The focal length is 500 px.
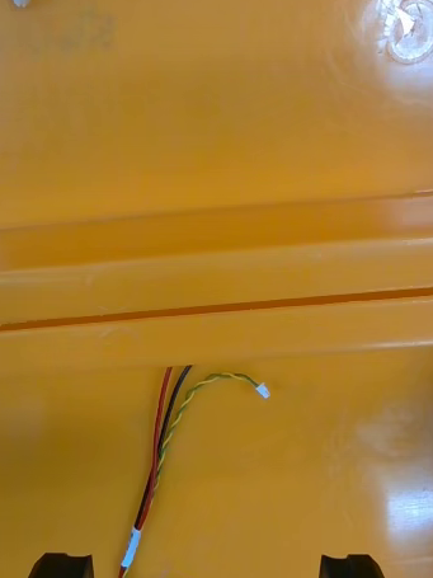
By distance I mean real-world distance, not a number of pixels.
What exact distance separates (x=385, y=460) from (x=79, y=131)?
0.632ft

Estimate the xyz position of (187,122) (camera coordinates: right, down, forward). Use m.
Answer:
(-0.011, -0.061, 0.189)

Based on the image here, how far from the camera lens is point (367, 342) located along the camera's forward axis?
14.7 centimetres

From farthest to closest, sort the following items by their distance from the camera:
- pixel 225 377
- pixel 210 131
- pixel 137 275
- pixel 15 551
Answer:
1. pixel 15 551
2. pixel 225 377
3. pixel 210 131
4. pixel 137 275

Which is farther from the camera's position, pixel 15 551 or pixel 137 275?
pixel 15 551

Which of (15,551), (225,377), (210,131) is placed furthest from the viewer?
(15,551)

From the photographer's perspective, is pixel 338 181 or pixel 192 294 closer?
pixel 192 294

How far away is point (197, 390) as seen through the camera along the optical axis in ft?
0.71

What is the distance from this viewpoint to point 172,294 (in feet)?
0.46

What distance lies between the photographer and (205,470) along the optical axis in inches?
8.91

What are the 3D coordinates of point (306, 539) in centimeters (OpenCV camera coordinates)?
(4.4, 12.3, 23.8)

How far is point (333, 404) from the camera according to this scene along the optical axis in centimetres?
21.9

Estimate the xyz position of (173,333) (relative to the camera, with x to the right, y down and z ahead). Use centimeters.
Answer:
(-1.2, 1.3, 14.4)

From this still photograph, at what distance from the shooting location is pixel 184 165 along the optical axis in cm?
19.3

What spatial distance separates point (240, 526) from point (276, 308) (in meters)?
0.14

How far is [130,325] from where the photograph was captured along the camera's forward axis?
14.3 cm

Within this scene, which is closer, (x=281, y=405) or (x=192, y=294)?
(x=192, y=294)

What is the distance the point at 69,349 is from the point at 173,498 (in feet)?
0.39

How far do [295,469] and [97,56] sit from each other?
189 mm

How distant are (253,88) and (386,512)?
199mm

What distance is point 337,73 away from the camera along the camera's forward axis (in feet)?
0.61

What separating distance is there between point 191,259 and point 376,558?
0.20m

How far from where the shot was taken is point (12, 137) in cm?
18.9
